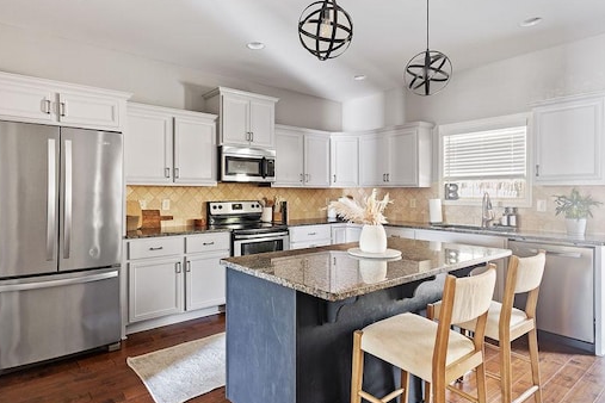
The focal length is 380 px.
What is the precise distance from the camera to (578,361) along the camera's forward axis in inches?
120

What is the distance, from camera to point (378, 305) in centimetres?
214

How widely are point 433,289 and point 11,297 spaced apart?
2953mm

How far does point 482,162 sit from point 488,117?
52 centimetres

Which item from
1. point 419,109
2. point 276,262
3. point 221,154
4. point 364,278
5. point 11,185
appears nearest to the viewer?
point 364,278

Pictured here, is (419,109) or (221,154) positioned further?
(419,109)

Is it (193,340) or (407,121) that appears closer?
(193,340)

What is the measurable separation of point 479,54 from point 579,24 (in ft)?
2.83

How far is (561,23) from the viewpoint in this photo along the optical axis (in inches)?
130

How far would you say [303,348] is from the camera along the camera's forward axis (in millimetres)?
1752

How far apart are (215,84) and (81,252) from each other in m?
2.56

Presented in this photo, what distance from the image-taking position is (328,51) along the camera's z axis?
6.14 feet

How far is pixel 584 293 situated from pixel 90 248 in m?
4.06

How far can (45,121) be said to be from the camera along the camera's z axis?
9.28 ft

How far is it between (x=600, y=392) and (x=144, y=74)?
472cm

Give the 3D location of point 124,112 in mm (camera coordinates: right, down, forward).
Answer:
(-1566, -784, 3220)

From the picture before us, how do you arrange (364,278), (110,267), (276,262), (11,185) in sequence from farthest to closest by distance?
(110,267) > (11,185) > (276,262) > (364,278)

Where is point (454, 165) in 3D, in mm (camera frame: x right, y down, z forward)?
(1849, -452, 4677)

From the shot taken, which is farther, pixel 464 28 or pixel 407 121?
pixel 407 121

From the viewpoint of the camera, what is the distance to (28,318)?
2.74 meters

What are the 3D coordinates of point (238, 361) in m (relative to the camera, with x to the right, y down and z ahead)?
(-0.36, 0.88, 2.08)

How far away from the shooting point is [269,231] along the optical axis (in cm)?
431

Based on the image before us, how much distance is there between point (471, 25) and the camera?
10.9 ft
